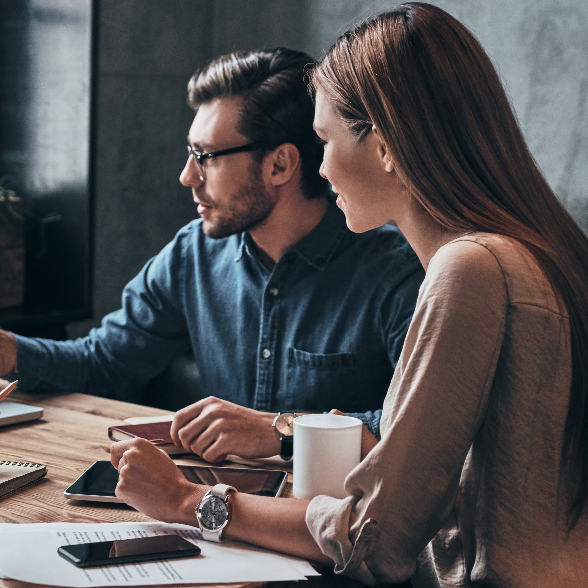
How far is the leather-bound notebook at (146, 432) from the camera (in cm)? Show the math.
Edge pixels: (108, 428), (189, 453)
True size across the line of sight ~ 15.4 cm
Size in pixels = sqrt((189 - 108)**2 + (453 - 428)**2) = 85 px
Focal length ~ 900 px
Distance from the camera = focal length * true size / size in pixels = 900 * 15.4 / 85 = 163.1 cm
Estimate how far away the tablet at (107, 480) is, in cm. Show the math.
Edge pixels: (77, 479), (280, 490)
True size across the line of sight ~ 31.6 cm
Size in pixels = sqrt((280 - 77)**2 + (490 - 479)**2) = 203 px
Distance from the camera = focal length * true size / size in pixels = 900 * 31.6 / 203 = 140.1 cm
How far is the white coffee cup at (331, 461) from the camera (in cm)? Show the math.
Edge pixels: (330, 413), (330, 496)
True size across the line of sight ~ 12.1 cm
Size in pixels = 496 - 413 = 83 px
Distance from the camera = focal length * true size / size in pixels = 900 * 12.1 / 83 = 131.2 cm
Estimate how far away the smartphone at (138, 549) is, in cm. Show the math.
Edge pixels: (62, 557), (193, 544)
True size across the line of sight ~ 16.5 cm
Size in pixels = sqrt((193 - 62)**2 + (557 - 544)**2) = 132 px
Distance from the camera = focal length * true size / size in pixels = 900 * 16.5 / 132 = 112.5 cm
